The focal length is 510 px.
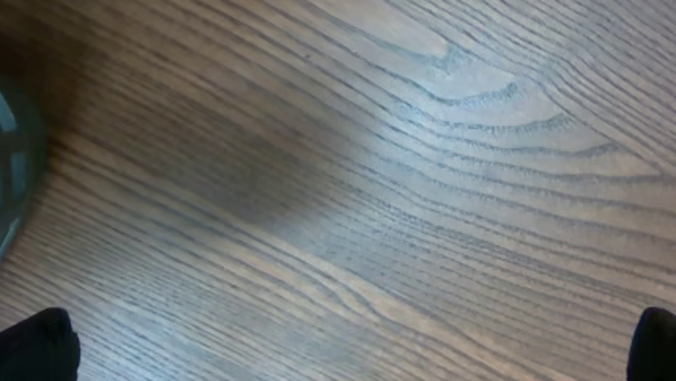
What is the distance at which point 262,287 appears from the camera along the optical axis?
0.260m

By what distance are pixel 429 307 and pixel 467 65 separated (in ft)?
0.409

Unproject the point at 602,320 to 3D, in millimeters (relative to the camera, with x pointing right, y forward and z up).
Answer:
(48, 95, -23)

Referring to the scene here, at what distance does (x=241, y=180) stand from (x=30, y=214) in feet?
0.333

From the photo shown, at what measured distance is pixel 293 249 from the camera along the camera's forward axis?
0.841ft

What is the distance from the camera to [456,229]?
262 millimetres

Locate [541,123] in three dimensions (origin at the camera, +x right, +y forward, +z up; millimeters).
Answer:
(100, 253, 33)

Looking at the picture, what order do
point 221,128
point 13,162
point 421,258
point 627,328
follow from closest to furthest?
point 627,328, point 13,162, point 221,128, point 421,258

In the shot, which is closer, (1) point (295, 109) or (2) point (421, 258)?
(1) point (295, 109)

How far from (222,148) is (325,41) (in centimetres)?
7.0

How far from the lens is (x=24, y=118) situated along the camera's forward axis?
0.197 metres

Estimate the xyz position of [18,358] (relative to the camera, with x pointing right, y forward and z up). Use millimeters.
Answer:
(-47, 76, -25)

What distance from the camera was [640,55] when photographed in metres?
0.249

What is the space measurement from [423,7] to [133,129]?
0.147 metres

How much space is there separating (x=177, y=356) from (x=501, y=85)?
0.694 feet

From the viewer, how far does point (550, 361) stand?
0.935ft

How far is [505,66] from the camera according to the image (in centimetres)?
24.4

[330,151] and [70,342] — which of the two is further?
[330,151]

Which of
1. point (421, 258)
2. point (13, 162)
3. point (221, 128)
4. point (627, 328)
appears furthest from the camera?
point (421, 258)

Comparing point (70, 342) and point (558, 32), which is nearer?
point (70, 342)

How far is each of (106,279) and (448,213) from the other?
172 millimetres

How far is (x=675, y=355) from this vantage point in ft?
0.266

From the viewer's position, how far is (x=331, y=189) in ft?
0.823
